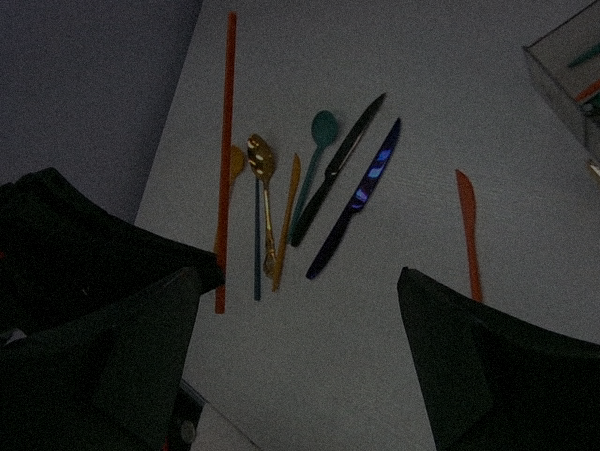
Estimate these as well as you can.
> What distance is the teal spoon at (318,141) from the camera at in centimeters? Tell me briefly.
Close to 47.5 centimetres.
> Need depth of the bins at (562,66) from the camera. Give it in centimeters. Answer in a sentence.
Its depth is about 32.8 centimetres.
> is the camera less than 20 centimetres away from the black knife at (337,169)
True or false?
False.
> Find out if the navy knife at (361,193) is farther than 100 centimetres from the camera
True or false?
False.
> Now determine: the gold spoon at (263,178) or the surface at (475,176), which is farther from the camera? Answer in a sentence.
The gold spoon at (263,178) is deeper.
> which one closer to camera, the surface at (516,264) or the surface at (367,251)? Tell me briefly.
Going with the surface at (516,264).
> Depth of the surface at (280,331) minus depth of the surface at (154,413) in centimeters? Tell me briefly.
36.1 centimetres farther.
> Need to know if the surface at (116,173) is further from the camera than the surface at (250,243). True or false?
True.
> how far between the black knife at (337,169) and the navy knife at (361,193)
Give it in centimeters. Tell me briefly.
~4.7 centimetres
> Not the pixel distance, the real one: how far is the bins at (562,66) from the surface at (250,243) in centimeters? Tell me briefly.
Estimated: 40.1 centimetres.
